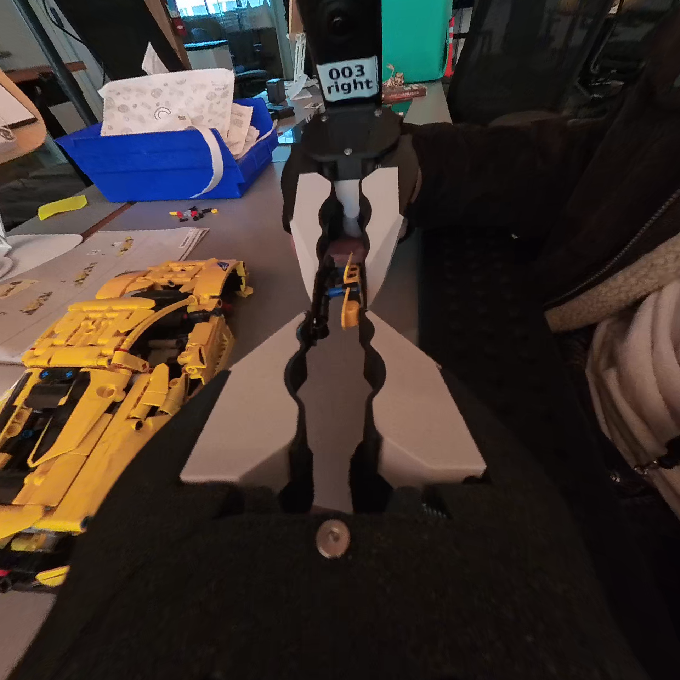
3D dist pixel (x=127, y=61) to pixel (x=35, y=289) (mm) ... 1217
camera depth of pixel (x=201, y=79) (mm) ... 507
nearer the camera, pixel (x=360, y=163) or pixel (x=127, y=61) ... pixel (x=360, y=163)
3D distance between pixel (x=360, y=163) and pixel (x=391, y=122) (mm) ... 37
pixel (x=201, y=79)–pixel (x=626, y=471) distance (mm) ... 769
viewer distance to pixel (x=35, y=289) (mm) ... 333
